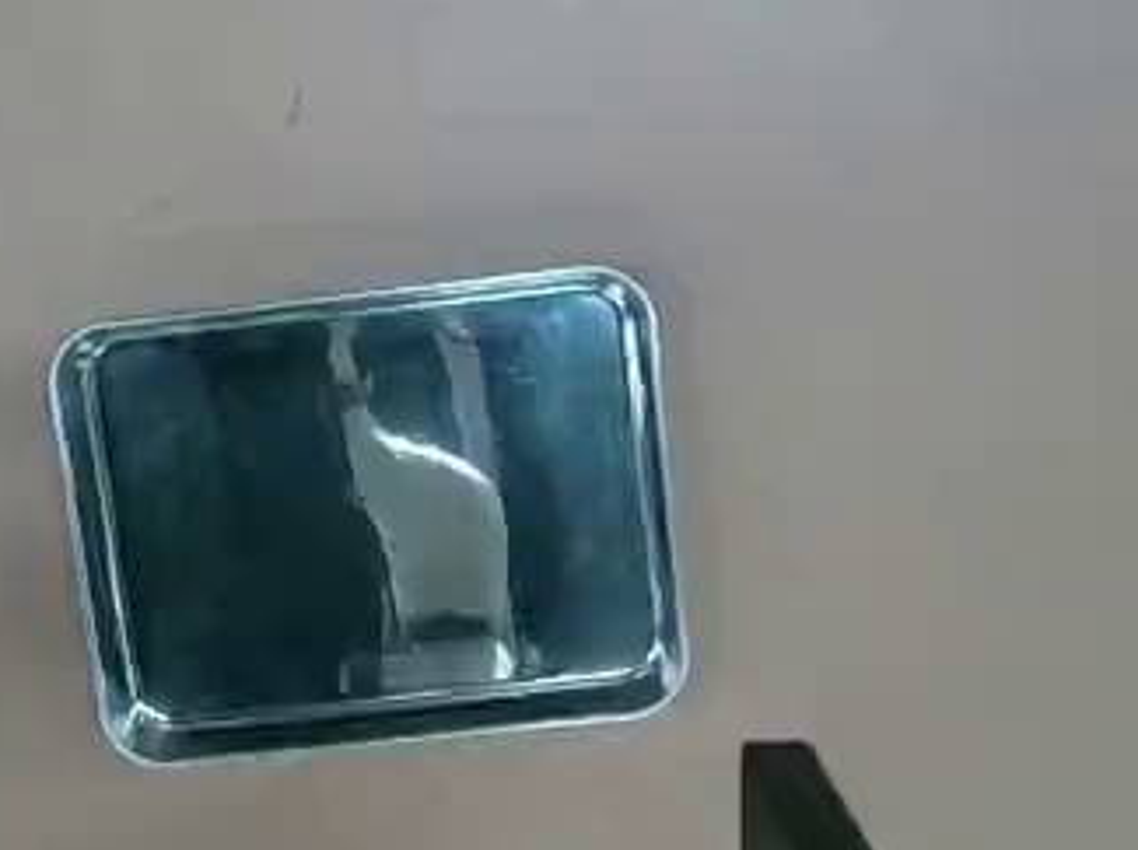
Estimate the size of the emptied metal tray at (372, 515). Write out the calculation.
True span ≈ 26.6 cm
Edges: (75, 546), (668, 487)
Span in pixels = sqrt((668 - 75)^2 + (546 - 487)^2) = 596 px
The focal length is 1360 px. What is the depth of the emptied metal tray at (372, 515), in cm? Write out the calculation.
Depth = focal length * true span / span in pixels = 1360 * 26.6 / 596 = 60.7 cm
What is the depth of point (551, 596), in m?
0.610
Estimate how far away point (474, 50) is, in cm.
59.2
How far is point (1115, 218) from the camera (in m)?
0.594
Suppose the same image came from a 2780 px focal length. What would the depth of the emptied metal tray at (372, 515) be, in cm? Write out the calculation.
Depth = focal length * true span / span in pixels = 2780 * 26.6 / 596 = 124.1 cm
